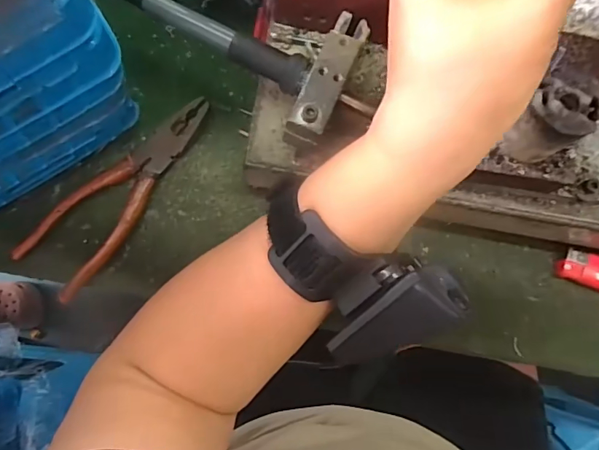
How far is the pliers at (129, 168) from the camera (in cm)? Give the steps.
Opposite edges: (11, 258), (207, 102)
True size across the line of sight ≈ 17.9 cm
Size in pixels = sqrt((207 - 11)^2 + (258 - 102)^2) = 251 px
Focal length ≈ 460 px
Depth = focal length * true size / size in pixels = 460 * 17.9 / 251 = 32.8 cm
